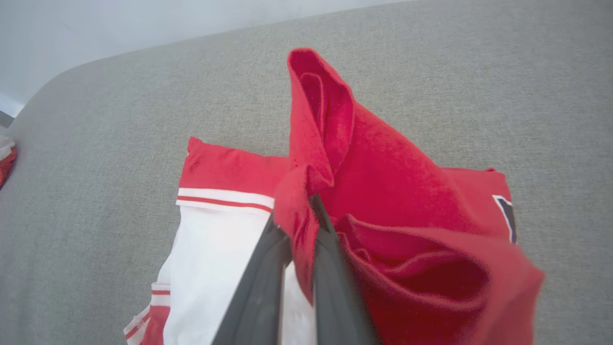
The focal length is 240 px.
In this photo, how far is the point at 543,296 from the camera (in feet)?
0.47

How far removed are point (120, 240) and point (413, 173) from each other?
26.6 centimetres

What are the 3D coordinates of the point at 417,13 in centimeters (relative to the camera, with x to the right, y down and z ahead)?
(13.3, -21.4, 27.9)

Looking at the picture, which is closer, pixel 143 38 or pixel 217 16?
pixel 217 16

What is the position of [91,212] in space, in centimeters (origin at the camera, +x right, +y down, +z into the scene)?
(-23.3, 2.5, 24.5)

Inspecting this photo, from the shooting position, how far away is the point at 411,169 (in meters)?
0.14

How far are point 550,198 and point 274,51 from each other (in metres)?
0.31

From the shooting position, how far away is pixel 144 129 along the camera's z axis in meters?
0.28

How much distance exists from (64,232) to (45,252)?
0.04m

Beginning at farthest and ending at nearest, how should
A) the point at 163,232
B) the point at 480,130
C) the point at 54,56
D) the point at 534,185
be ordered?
the point at 54,56
the point at 163,232
the point at 480,130
the point at 534,185

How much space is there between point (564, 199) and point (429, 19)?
9.37 inches

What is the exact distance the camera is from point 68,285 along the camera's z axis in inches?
8.84

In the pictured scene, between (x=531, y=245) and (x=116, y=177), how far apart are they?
14.98 inches

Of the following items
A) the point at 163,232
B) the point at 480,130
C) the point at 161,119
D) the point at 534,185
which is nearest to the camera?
the point at 534,185

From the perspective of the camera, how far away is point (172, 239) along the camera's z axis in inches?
8.32

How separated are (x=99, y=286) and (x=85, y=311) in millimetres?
27

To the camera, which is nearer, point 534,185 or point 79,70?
point 534,185

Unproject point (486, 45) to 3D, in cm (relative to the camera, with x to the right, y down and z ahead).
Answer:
(18.3, -14.8, 23.3)

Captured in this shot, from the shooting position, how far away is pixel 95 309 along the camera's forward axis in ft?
0.69

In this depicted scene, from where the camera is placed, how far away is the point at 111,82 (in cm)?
35.3

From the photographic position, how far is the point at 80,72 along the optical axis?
418mm

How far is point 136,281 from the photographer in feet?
0.68

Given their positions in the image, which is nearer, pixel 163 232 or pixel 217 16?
pixel 163 232
